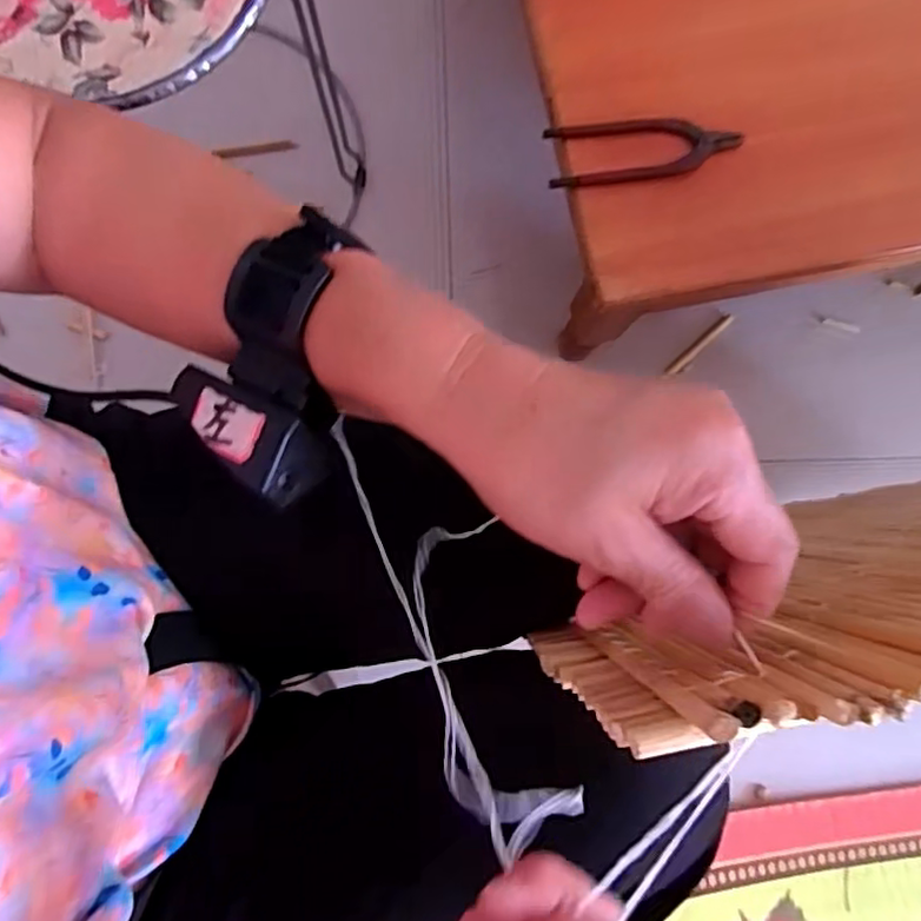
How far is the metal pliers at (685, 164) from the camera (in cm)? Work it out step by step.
Edges: (549, 185), (743, 136)
Physical span across the view ≈ 15.6 cm
Span in pixels = √((743 − 549)² + (185 − 136)²) = 200 px
Focal length ≈ 710 px
Distance = focal length × physical span ÷ span in pixels = 710 × 15.6 ÷ 200 = 55.4 cm
